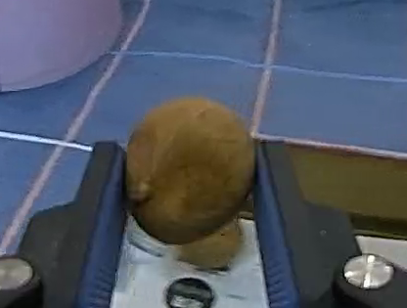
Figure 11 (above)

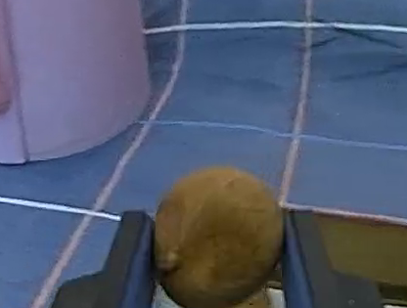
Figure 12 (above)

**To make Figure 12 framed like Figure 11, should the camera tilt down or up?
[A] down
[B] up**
A

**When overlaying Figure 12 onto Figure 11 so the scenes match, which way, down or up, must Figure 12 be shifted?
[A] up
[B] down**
A

